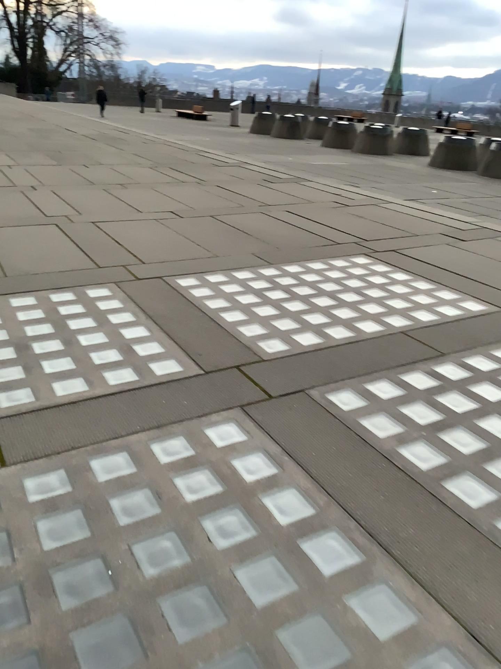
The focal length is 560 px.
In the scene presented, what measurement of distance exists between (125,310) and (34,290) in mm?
811

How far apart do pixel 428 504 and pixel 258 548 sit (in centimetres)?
74

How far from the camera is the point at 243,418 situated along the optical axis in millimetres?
2762

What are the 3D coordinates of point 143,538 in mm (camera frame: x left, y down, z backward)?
(378, 752, -1986)

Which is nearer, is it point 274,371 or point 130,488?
point 130,488

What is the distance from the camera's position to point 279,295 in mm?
4434

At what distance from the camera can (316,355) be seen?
346 cm

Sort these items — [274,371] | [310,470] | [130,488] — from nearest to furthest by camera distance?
[130,488], [310,470], [274,371]

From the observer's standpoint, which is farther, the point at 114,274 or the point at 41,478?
the point at 114,274

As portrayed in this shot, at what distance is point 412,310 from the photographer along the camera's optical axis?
424cm

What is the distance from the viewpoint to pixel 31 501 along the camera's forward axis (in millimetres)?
2129

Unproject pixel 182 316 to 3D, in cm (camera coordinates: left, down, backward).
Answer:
(47, -8, -392)

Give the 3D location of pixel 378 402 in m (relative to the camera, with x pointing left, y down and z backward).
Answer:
(-0.69, 0.40, -2.99)

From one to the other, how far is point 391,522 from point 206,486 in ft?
2.43

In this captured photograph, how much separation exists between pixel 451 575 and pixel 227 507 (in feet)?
2.74

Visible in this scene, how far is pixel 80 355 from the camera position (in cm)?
328

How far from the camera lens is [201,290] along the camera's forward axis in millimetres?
4438

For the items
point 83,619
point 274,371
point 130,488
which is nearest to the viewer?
point 83,619

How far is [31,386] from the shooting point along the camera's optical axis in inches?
113

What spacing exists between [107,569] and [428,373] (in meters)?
2.21

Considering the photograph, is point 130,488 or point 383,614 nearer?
point 383,614

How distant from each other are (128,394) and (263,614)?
147cm

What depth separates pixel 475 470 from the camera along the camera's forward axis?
246 cm
